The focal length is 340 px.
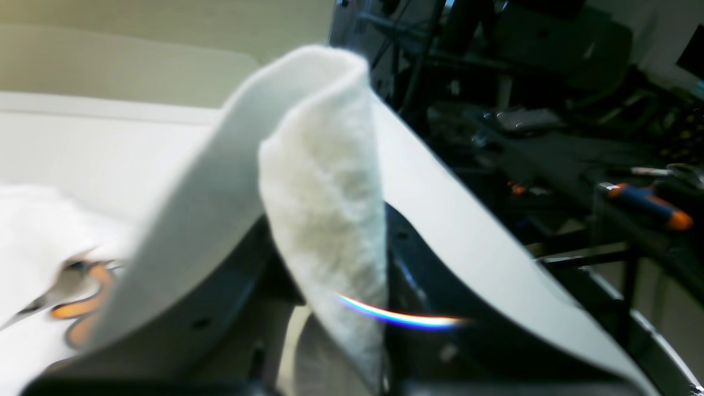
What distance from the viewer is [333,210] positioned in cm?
8.6

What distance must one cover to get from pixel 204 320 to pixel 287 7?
49.4cm

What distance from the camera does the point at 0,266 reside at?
247mm

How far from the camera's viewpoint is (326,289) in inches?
3.31

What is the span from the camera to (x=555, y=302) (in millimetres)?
374

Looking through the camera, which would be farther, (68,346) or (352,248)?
(68,346)

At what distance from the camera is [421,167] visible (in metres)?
0.548

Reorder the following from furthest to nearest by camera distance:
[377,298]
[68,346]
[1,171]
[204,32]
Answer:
[204,32] > [1,171] > [68,346] > [377,298]

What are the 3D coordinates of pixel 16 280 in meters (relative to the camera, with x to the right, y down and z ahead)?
(-0.247, 0.061, 0.243)

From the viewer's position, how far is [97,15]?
433 mm

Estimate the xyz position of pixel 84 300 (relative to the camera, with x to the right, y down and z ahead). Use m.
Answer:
(-0.198, 0.076, 0.246)

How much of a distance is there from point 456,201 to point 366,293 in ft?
1.413

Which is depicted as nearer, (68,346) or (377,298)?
(377,298)

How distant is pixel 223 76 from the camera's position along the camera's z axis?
0.512m

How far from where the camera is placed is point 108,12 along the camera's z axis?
0.435m

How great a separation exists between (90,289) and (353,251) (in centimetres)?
26.7

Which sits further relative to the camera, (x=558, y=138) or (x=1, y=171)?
(x=558, y=138)

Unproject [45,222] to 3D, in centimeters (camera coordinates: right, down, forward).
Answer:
(-26.6, 2.2, 28.7)

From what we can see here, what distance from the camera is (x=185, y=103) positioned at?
0.522 meters

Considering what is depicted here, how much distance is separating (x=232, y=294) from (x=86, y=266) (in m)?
0.281

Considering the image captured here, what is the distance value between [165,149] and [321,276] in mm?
413

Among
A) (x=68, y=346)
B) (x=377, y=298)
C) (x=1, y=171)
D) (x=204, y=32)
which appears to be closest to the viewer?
(x=377, y=298)

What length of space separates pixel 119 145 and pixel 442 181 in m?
0.440
